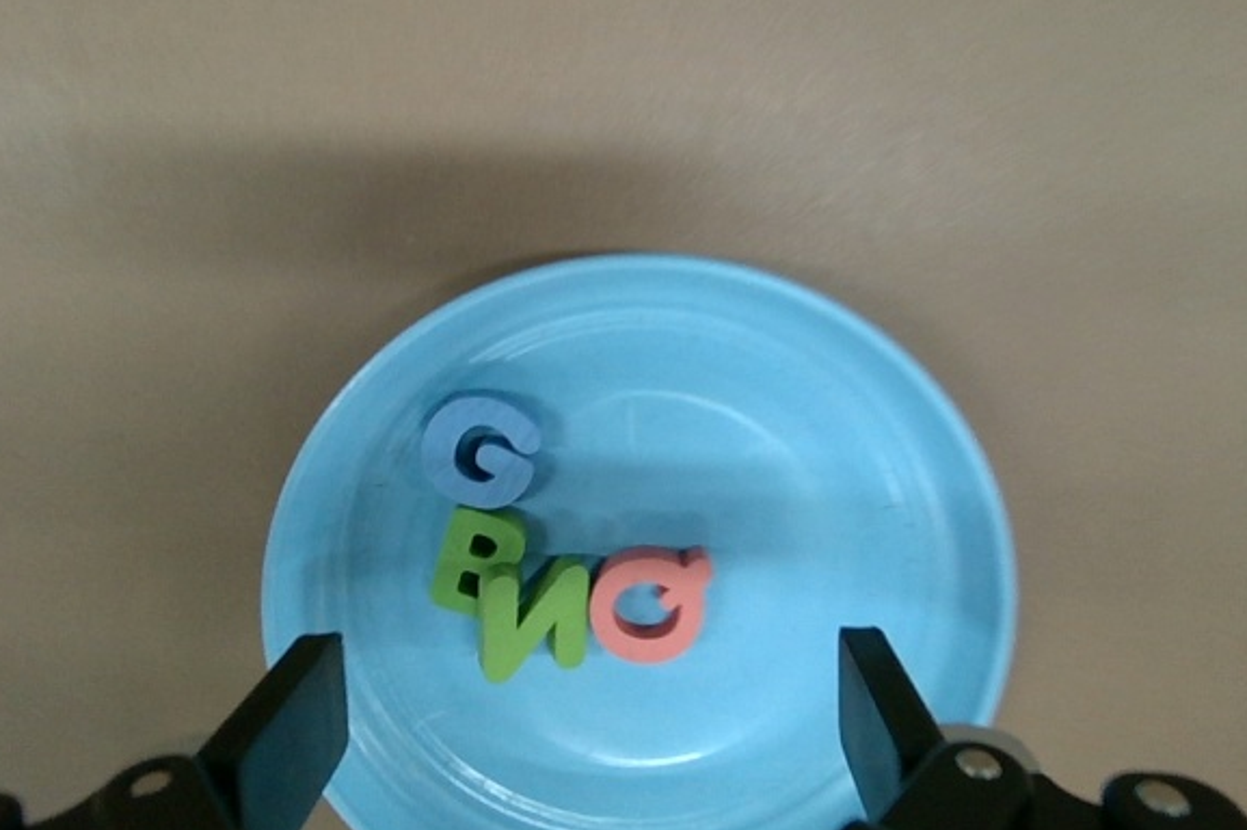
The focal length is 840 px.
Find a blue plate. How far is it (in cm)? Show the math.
Pixel: (720, 411)
Endpoints: (266, 555), (1010, 555)
Apparent size = 1010 − 266 = 744 px
Real size ≈ 19.2 cm
Distance = focal length × real size / apparent size = 840 × 19.2 / 744 = 21.7 cm
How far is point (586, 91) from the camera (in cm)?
21.7
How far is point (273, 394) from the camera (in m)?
0.230
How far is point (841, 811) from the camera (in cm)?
23.6
